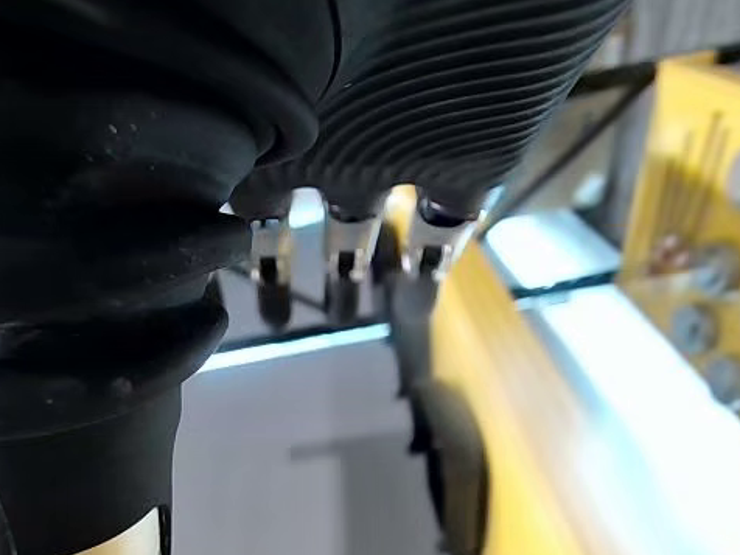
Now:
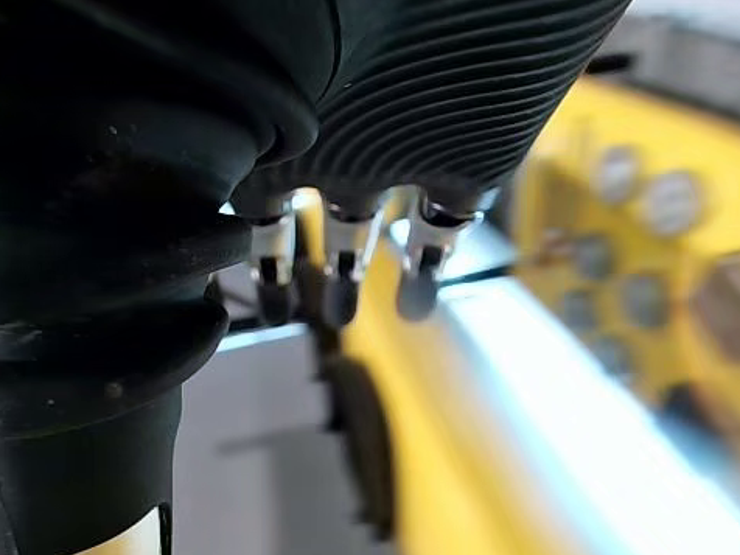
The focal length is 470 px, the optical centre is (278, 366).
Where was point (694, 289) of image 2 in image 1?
out of view
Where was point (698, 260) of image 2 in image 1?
out of view
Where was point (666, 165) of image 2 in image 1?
out of view
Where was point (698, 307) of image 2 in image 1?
out of view
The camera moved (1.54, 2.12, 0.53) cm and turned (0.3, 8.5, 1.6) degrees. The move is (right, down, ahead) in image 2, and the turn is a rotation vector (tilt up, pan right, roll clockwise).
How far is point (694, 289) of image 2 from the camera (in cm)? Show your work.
Match in image 1: out of view, so can't triangulate
Depth: about 58.2 cm
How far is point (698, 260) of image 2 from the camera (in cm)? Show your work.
Match in image 1: out of view, so can't triangulate
Depth: about 56.8 cm
